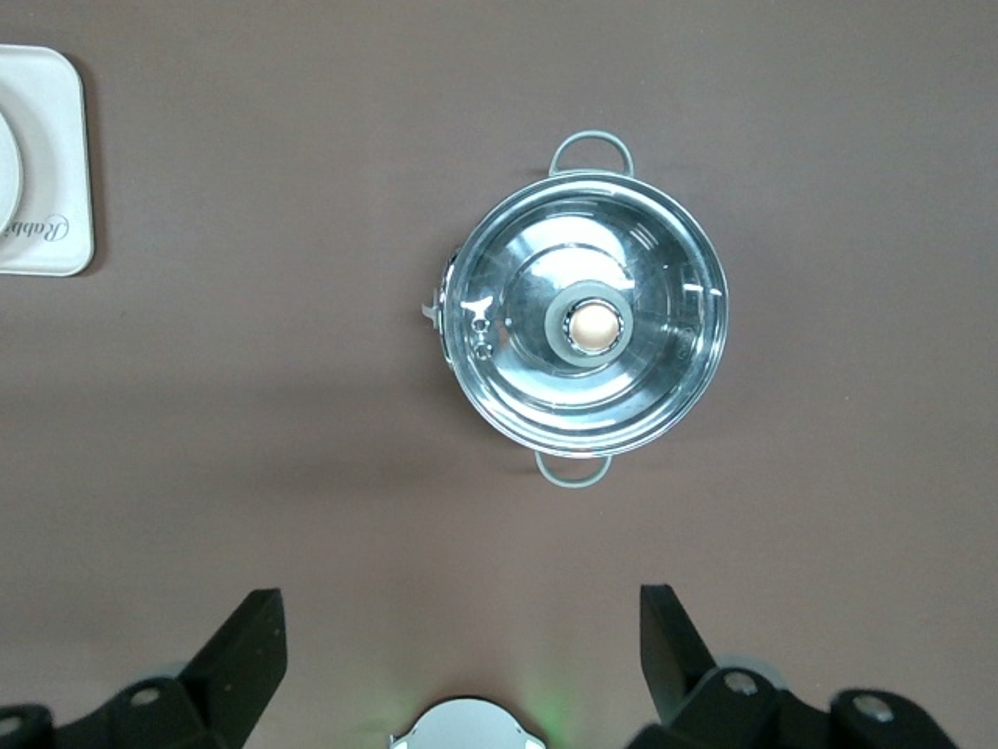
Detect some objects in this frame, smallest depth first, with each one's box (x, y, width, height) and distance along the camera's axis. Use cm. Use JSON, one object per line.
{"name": "silver pot", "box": [424, 131, 304, 357], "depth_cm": 46.1}
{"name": "white kitchen scale", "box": [0, 45, 94, 231], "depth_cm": 61.9}

